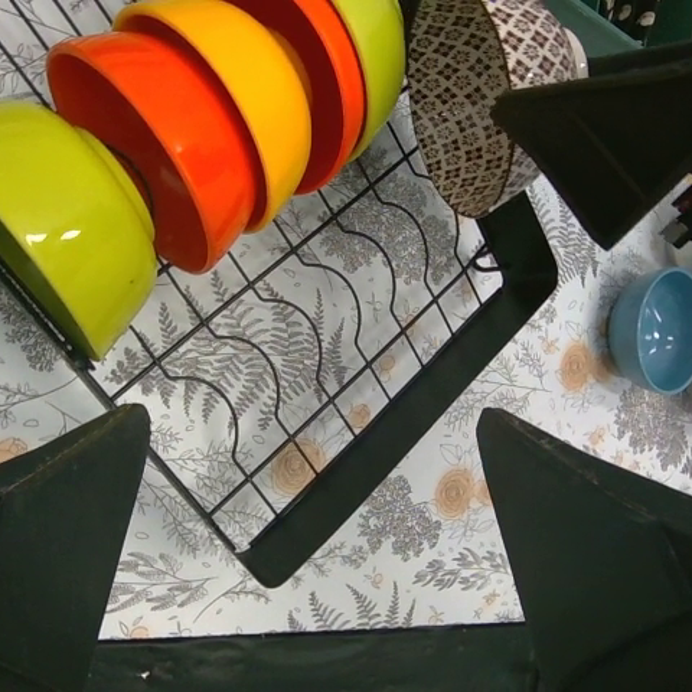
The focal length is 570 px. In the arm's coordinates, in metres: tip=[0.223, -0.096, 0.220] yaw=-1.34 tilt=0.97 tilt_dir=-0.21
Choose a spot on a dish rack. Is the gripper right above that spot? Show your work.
Dish rack: at (289, 529)
Where the gripper would land: (129, 371)
Offset right in the image: about 0.082 m
Offset up in the image: about -0.095 m
Image right, in the arm's axes = (cos(yaw), sin(yaw)) = (cos(-1.34), sin(-1.34)) = (0.229, -0.973)
Image up, in the arm's axes = (-sin(yaw), cos(yaw)) = (0.973, 0.229)
Move = offset right * image right + offset up * image up = 0.082 * (0.229, -0.973) + (-0.095) * (0.973, 0.229) = (-0.074, -0.102) m
New position = tip + move = (0.223, -0.096) + (-0.074, -0.102) = (0.149, -0.198) m
Distance to move = sqrt((-0.074)^2 + (-0.102)^2) = 0.126 m
Lined up (within 0.02 m)? 0.126 >= 0.02, so no
